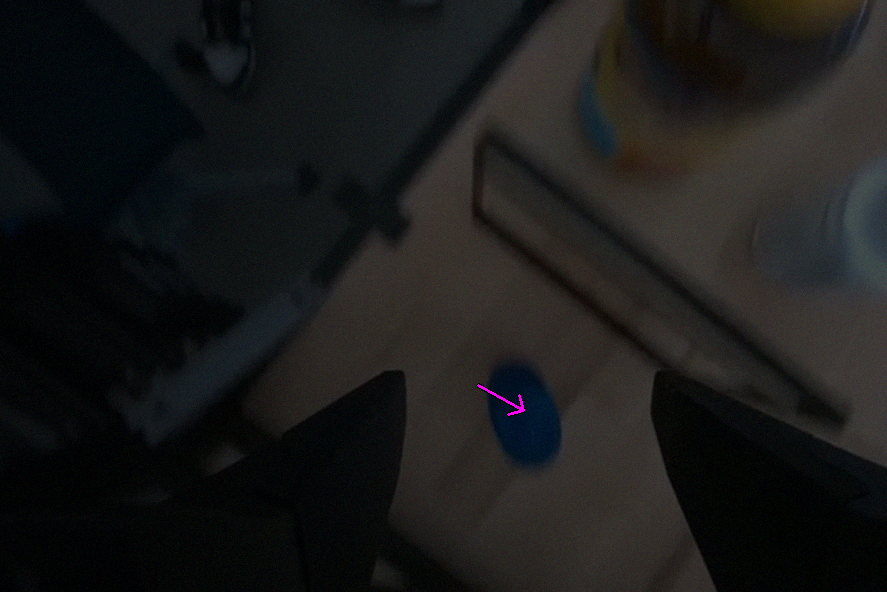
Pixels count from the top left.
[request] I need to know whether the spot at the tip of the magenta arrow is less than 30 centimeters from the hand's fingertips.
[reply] yes
